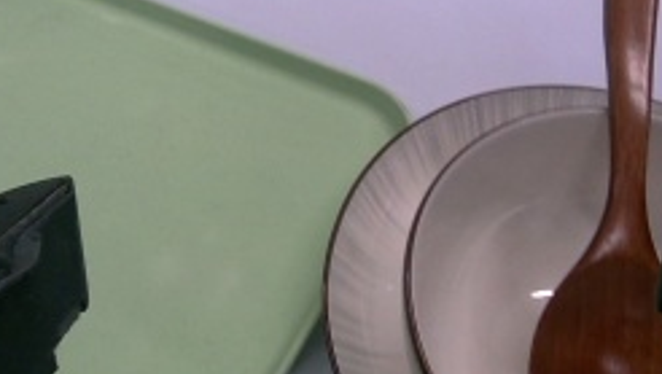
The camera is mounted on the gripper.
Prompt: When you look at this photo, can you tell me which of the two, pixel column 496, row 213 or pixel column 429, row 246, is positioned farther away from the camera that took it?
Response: Pixel column 496, row 213 is farther.

